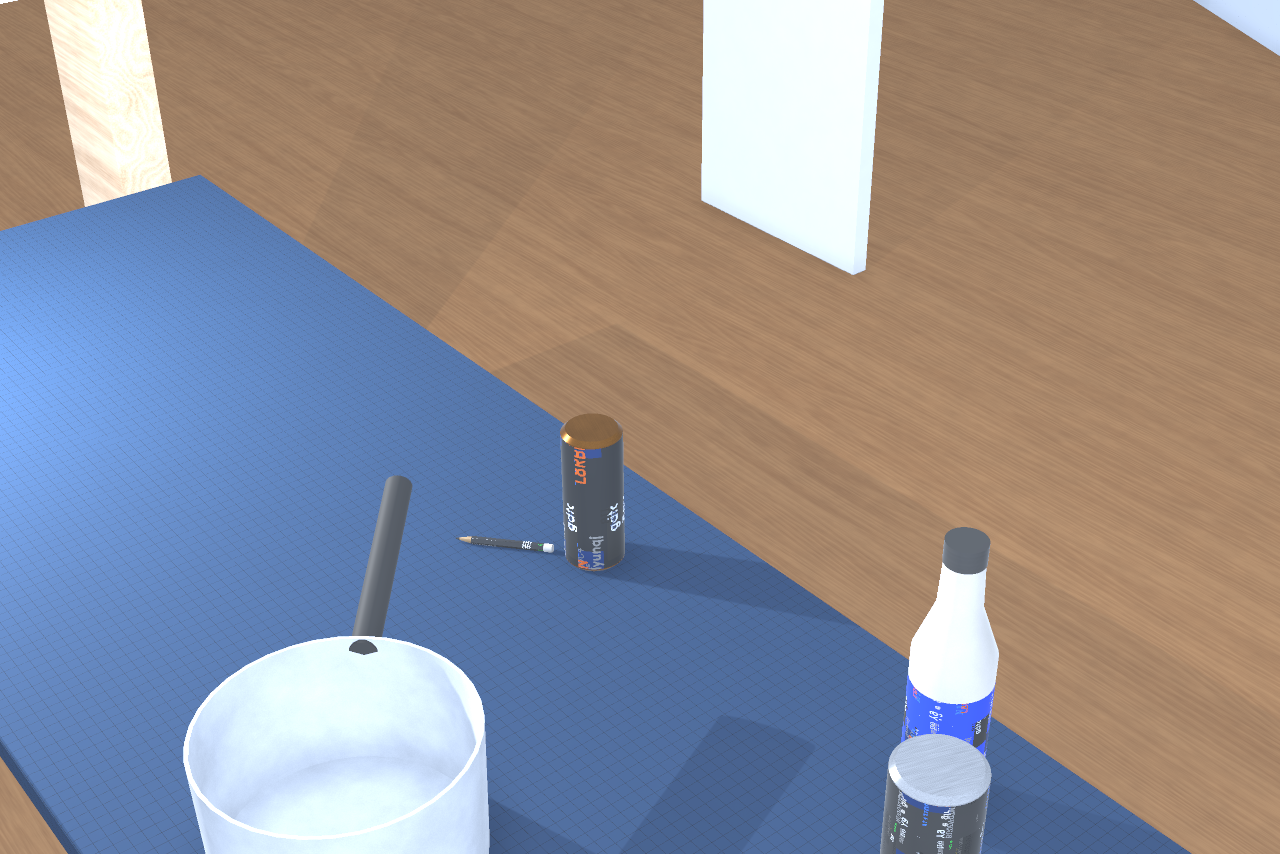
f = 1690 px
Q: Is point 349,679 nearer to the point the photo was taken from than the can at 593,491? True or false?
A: true
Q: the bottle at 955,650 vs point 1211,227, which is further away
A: Point 1211,227 lies farther out.
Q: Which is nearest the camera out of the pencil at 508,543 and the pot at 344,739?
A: The pot is closer.
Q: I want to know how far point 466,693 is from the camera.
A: Its depth is about 1.18 meters.
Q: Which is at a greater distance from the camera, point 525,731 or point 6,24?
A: Point 6,24 is further.
